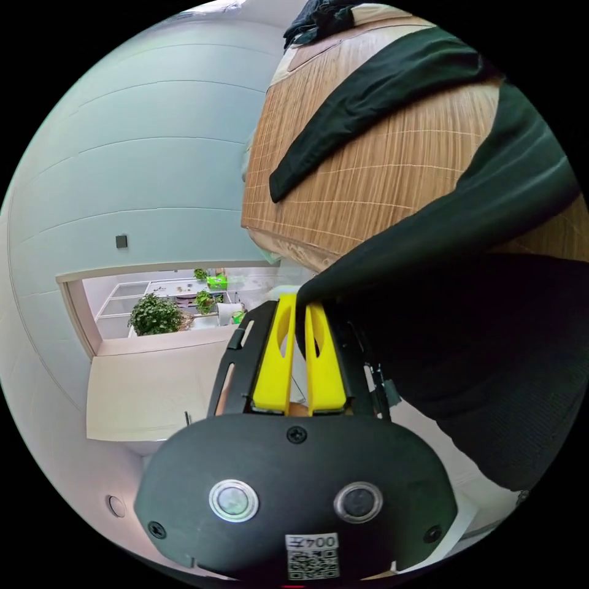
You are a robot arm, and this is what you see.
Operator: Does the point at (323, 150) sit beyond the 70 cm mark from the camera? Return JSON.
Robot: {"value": false}
